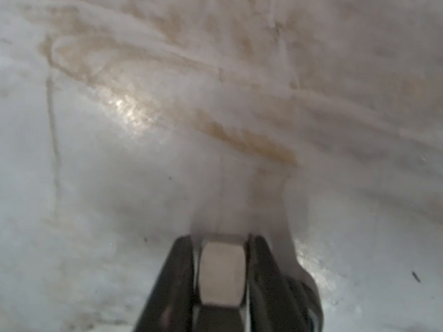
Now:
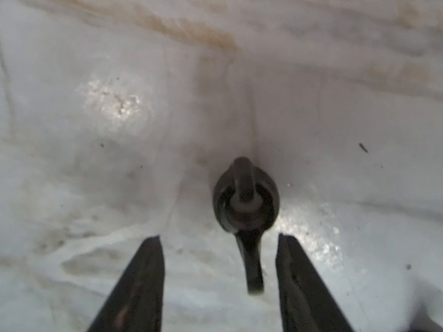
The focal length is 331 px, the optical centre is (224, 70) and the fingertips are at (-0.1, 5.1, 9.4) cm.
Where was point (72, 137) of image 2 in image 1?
[116, 227]
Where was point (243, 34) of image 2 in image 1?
[305, 151]
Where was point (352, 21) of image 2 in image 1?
[421, 153]
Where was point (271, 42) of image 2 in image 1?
[334, 163]
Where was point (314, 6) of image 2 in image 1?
[383, 133]
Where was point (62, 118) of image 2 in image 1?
[108, 208]
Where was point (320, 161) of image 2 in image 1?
[369, 284]
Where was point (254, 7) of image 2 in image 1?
[320, 127]
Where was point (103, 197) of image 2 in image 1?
[140, 289]
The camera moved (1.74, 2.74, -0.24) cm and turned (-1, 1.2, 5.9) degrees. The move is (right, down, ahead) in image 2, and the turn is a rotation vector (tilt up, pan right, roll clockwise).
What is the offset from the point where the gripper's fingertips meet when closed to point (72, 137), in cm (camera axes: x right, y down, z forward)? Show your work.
Same point in image 1: (116, 227)
Lens distortion: small
Corrected for the turn = (116, 227) rotated by (1, -1.2, -5.9) degrees = (126, 232)
Disparity in y = 232 − 137 = 95 px
Pixels from centre = 232 − 70 = 162 px
Depth = (focal length × move down − pixels from centre × move ahead) ÷ disparity = (331 × 2.74 − 162 × (-0.24)) ÷ 95 = (906.94 − (-38.88)) ÷ 95 = 945.82 ÷ 95 = 10.0 cm
Right of the camera = (x − centre x) × depth ÷ focal length = (72 − 224) × 10.0 ÷ 331 = -4.6 cm
Down from the camera = (y − centre y) × depth ÷ focal length = (137 − 70) × 10.0 ÷ 331 = 2.0 cm
From the fingertips = (right, down, depth) − fingertips = (-4.6, 2.0, 10.0) − (-0.1, 5.1, 9.4) = (-4.5, -3.1, 0.6) cm
Between the fingers? no
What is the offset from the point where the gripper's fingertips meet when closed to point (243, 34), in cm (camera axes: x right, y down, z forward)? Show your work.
Same point in image 1: (305, 151)
Lens distortion: small
Corrected for the turn = (305, 151) rotated by (1, -1.2, -5.9) degrees = (305, 136)
Disparity in y = 136 − 34 = 102 px
Pixels from centre = 136 − 70 = 66 px
Depth = (focal length × move down − pixels from centre × move ahead) ÷ disparity = (331 × 2.74 − 66 × (-0.24)) ÷ 102 = (906.94 − (-15.84)) ÷ 102 = 922.78 ÷ 102 = 9.0 cm
Right of the camera = (x − centre x) × depth ÷ focal length = (243 − 224) × 9.0 ÷ 331 = 0.5 cm
Down from the camera = (y − centre y) × depth ÷ focal length = (34 − 70) × 9.0 ÷ 331 = -1.0 cm
From the fingertips = (right, down, depth) − fingertips = (0.5, -1.0, 9.0) − (-0.1, 5.1, 9.4) = (0.6, -6.1, -0.4) cm
Between the fingers? no
